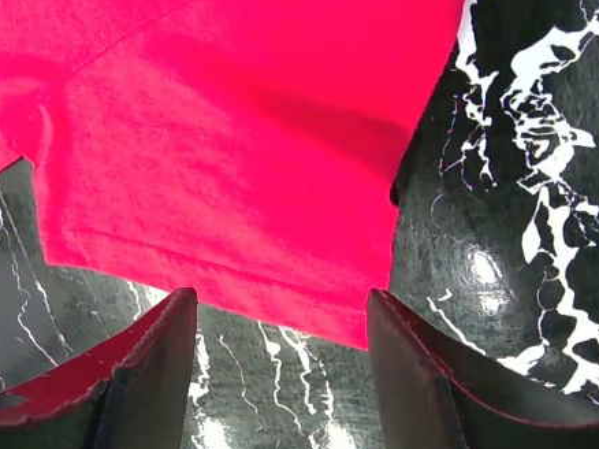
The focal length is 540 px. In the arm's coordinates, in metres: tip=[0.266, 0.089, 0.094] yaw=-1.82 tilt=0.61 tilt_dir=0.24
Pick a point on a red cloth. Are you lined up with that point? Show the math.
Red cloth: at (212, 70)
Going straight down, the gripper lands at: (342, 217)
Offset right in the image: about -0.054 m
Offset up in the image: about 0.058 m
Image right, in the arm's axes = (cos(yaw), sin(yaw)) = (cos(-1.82), sin(-1.82)) = (-0.247, -0.969)
Image up, in the arm's axes = (-sin(yaw), cos(yaw)) = (0.969, -0.247)
Move = offset right * image right + offset up * image up = -0.054 * (-0.247, -0.969) + 0.058 * (0.969, -0.247) = (0.070, 0.038) m
Goal = tip + move = (0.266, 0.089) + (0.070, 0.038) = (0.336, 0.127) m
Distance to move = sqrt(0.070^2 + 0.038^2) = 0.080 m
Lined up (within 0.02 m)? 0.080 >= 0.02, so no
